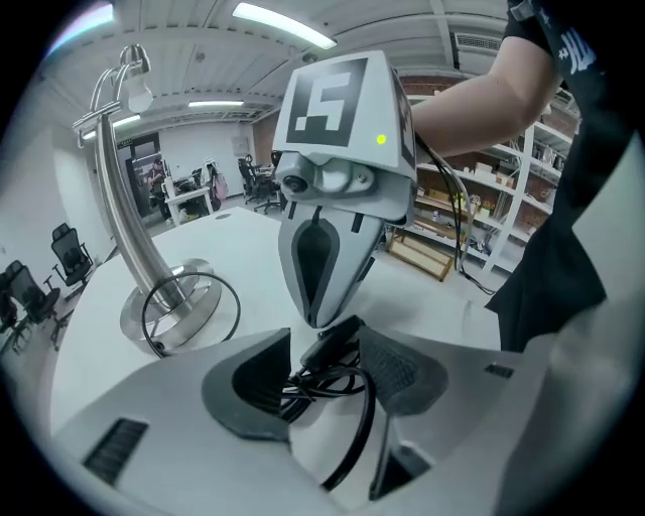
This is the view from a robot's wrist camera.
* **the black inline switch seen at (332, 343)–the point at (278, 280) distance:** 13cm
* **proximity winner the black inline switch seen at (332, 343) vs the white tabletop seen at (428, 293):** the black inline switch
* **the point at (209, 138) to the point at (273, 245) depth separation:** 275cm
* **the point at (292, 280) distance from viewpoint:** 14cm
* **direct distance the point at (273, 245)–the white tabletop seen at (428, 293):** 28cm
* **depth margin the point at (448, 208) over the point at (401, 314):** 112cm
